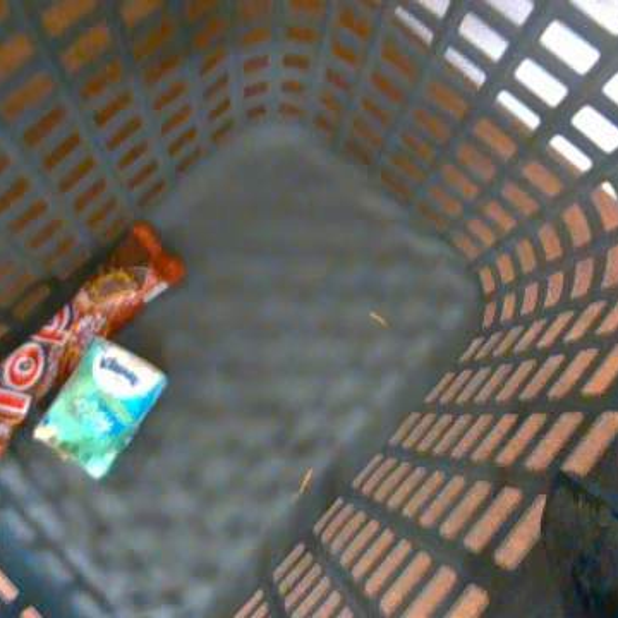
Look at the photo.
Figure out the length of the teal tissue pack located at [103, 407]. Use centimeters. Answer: about 7.6 centimeters
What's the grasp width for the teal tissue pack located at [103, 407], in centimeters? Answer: about 5.4 centimeters
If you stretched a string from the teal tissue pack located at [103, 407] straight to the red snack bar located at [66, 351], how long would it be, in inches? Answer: about 2.0 inches
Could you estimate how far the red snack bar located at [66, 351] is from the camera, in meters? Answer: about 0.368 meters
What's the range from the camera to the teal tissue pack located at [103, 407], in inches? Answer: about 13.7 inches
